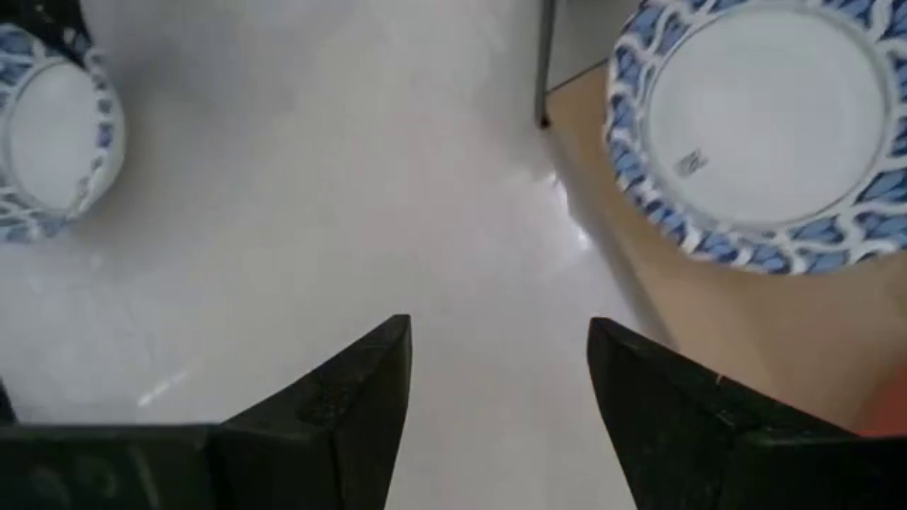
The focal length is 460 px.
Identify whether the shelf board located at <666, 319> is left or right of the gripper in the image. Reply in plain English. Right, as far as I can tell.
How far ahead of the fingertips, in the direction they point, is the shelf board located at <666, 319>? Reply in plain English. 0.183 meters more.
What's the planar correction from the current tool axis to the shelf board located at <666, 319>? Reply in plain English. Move 0.135 meters right and 0.096 meters down.
